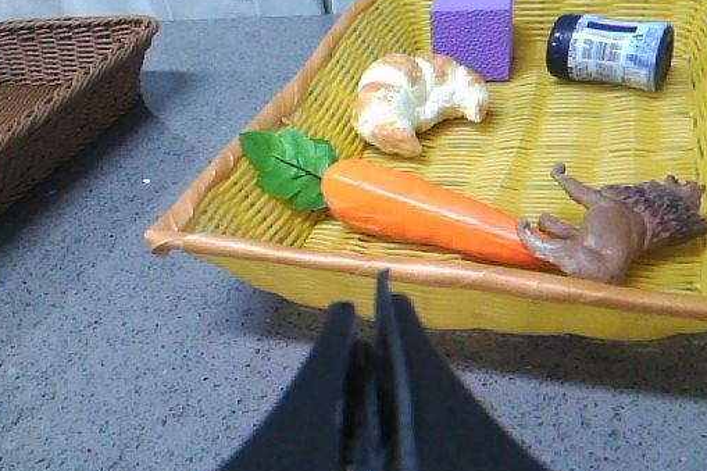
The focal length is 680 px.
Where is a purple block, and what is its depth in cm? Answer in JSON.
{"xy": [471, 13], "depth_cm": 50.7}
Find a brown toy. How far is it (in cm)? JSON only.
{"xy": [647, 216], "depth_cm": 33.5}
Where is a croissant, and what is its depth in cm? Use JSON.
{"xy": [407, 93], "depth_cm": 46.7}
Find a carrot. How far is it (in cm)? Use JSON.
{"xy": [388, 202], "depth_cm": 37.4}
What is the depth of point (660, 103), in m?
0.48
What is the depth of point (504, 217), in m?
0.36
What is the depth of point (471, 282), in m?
0.27
